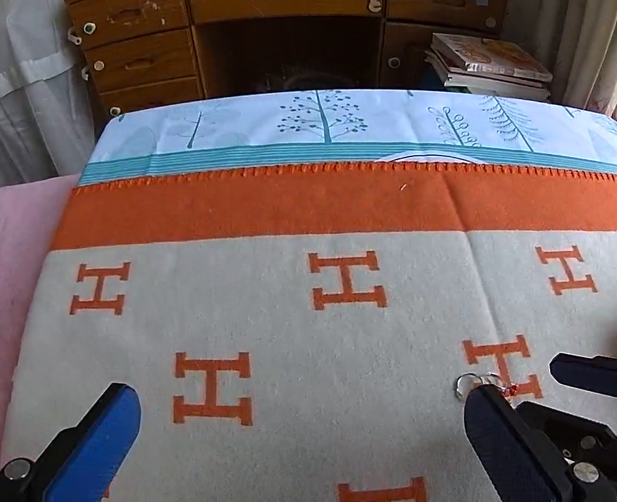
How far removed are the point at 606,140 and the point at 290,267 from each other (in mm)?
434

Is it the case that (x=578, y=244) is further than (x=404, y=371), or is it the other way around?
(x=578, y=244)

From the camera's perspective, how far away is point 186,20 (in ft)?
2.791

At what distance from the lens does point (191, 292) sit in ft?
0.808

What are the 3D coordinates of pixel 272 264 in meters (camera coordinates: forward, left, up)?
(0.258, 0.024, -0.009)

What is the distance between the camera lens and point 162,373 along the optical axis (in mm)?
212

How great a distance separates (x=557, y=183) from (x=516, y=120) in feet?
0.355

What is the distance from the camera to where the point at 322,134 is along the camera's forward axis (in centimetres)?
34.9

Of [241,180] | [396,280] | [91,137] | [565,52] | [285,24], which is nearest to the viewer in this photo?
[396,280]

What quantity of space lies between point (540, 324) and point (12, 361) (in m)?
0.517

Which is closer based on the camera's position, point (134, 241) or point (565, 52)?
point (134, 241)

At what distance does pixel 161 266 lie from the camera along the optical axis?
0.260m

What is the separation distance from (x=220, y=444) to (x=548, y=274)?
9.87 inches

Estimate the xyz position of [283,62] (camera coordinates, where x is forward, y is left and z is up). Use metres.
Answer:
(1.144, 0.075, 0.609)

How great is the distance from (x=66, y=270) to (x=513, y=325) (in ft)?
1.071

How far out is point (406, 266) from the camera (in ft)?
0.837

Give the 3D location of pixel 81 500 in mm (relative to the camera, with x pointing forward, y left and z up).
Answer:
(64, 52, -57)

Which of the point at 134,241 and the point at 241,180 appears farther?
the point at 241,180

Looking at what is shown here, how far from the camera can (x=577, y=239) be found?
10.58 inches

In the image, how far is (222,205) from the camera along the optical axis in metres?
0.293

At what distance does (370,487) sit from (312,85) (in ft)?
4.070

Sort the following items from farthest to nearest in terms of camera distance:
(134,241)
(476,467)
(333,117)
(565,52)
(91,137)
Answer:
(91,137) > (565,52) > (333,117) > (134,241) > (476,467)

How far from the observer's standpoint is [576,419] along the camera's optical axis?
12.7 centimetres
